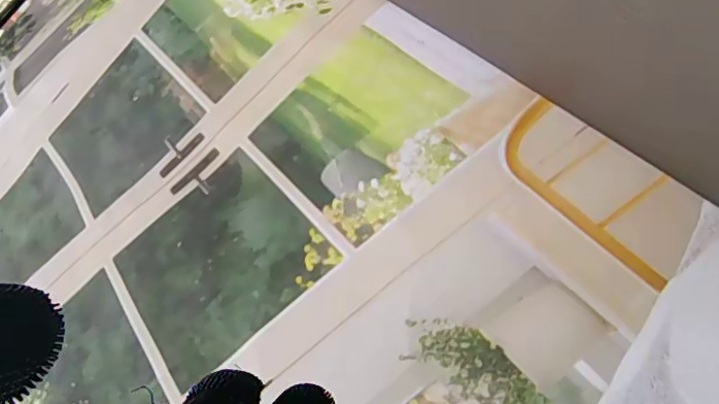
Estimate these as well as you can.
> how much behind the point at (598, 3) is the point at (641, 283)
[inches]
Approx. 2.5 inches.
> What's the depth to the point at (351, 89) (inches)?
Approx. 24.0 inches.
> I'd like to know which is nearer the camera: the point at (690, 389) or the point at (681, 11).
The point at (681, 11).
